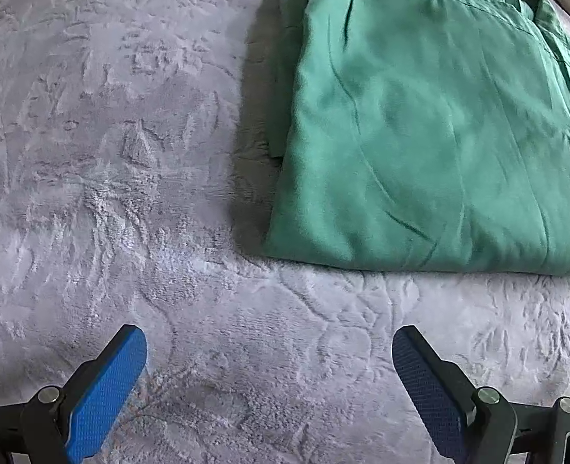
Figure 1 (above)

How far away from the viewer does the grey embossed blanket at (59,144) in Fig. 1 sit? 0.169 meters from the camera.
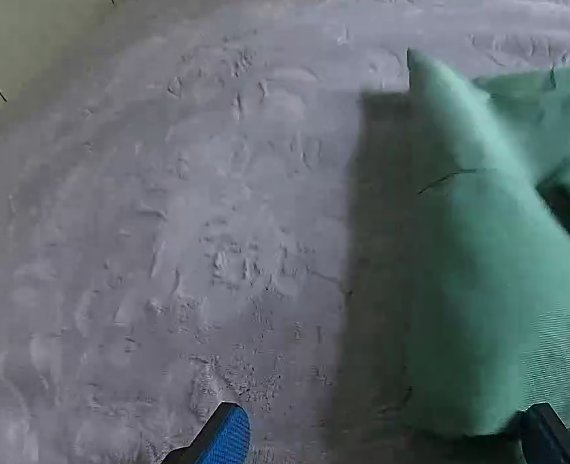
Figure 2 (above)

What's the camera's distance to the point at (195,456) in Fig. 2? Roughly 0.089 meters.
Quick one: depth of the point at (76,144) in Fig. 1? Maybe 0.172 meters.
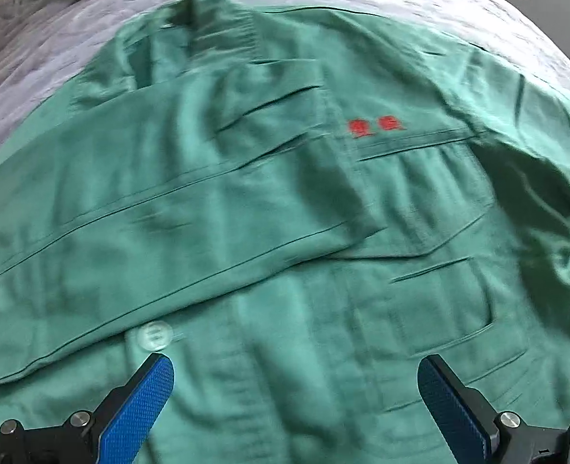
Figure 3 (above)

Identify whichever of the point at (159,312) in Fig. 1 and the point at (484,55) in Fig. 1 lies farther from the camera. The point at (484,55) in Fig. 1 is deeper.
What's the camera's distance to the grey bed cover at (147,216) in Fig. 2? 0.254 meters from the camera.
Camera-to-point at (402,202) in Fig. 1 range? I'd estimate 0.185 meters.
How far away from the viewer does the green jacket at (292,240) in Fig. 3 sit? Roughly 0.174 meters.
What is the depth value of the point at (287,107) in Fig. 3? 0.199 meters or so.
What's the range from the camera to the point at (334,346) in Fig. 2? It's about 0.170 meters away.
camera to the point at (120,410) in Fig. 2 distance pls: I'd estimate 0.183 meters.
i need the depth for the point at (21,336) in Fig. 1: The camera is 0.145 meters from the point at (21,336) in Fig. 1.
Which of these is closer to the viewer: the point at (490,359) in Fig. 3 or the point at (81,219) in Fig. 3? Looks like the point at (490,359) in Fig. 3.
